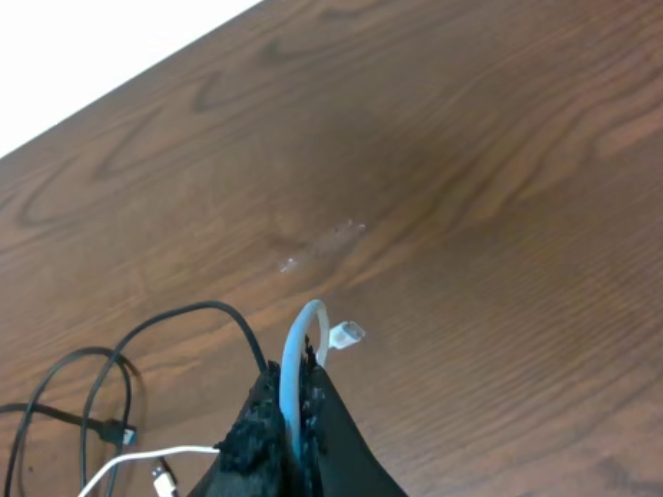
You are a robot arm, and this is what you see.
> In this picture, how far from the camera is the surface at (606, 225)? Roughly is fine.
0.37 meters.
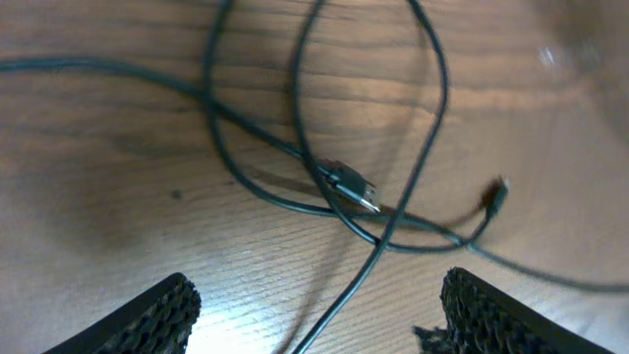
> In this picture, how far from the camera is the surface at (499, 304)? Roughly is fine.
0.07 meters.
